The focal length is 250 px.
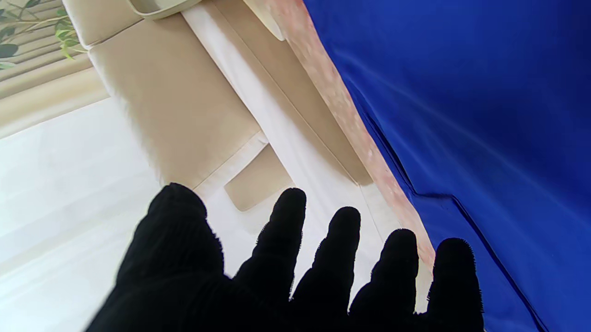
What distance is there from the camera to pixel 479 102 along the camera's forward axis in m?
0.187

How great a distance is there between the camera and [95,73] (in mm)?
498

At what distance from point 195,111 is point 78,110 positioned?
0.222m

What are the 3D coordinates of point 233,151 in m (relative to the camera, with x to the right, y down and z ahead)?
(-0.129, -0.037, 0.501)

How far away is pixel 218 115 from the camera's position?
519 mm

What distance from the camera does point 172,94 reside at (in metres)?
0.521

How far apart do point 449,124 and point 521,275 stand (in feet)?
0.509

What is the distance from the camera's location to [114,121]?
0.494 m

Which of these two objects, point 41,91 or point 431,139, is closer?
point 431,139

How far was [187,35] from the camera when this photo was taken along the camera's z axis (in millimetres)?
571

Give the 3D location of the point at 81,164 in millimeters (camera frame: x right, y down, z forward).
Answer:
(-416, -11, 479)

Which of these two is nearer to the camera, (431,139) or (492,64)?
(492,64)

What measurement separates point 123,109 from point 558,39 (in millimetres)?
606

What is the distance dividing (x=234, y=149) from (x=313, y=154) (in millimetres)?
157

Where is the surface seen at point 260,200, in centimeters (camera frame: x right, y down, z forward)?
(-7.1, 5.7, 47.3)

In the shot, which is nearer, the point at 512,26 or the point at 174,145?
the point at 512,26

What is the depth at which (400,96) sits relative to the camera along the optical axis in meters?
0.266

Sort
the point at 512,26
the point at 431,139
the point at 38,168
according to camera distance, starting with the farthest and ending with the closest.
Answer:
the point at 38,168 → the point at 431,139 → the point at 512,26

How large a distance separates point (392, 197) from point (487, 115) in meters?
0.246

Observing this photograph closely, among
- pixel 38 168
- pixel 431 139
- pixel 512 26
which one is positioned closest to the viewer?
pixel 512 26

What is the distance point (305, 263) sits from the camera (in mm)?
435

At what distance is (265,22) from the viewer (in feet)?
1.842

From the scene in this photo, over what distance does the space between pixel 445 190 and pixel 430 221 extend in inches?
2.96
